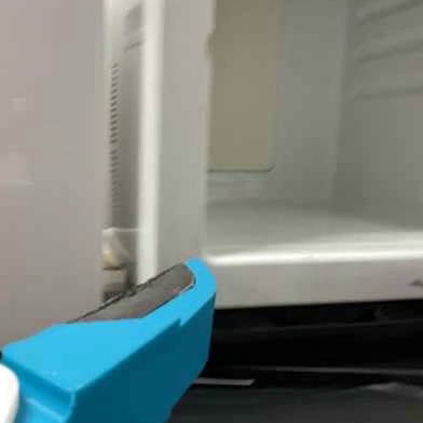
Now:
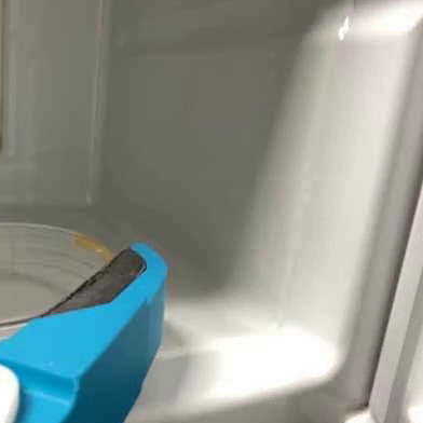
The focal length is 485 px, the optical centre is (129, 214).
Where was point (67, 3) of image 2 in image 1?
[316, 73]
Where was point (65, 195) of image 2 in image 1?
[310, 195]
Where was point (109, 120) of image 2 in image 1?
[343, 142]
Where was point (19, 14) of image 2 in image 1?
[287, 83]
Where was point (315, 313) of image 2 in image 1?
out of view
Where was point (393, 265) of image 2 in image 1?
out of view
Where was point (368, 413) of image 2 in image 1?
out of view
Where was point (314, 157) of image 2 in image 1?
out of view
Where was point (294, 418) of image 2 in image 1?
out of view
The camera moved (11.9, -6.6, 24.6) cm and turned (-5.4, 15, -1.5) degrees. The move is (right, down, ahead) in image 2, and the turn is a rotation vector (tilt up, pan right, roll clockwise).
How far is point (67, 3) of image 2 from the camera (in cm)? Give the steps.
Match in image 1: (316, 73)
Lens distortion: small
Corrected for the turn = (316, 73) rotated by (5.4, -15, 1.5) degrees = (188, 36)
Parallax in x = 188 - 67 = 121 px
Pixels from centre = 188 - 129 = 59 px
Depth = (focal length · move right - pixels from centre · move ahead) / parallax = (485 · 11.9 - 59 · 24.6) / 121 = (5771.5 - 1451.4) / 121 = 4320.1 / 121 = 35.7 cm
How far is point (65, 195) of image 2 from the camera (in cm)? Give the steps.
Match in image 1: (310, 195)
Lens distortion: small
Corrected for the turn = (310, 195) rotated by (5.4, -15, 1.5) degrees = (177, 154)
Parallax in x = 177 - 65 = 112 px
Pixels from centre = 177 - 129 = 48 px
Depth = (focal length · move right - pixels from centre · move ahead) / parallax = (485 · 11.9 - 48 · 24.6) / 112 = (5771.5 - 1180.8) / 112 = 4590.7 / 112 = 41.0 cm
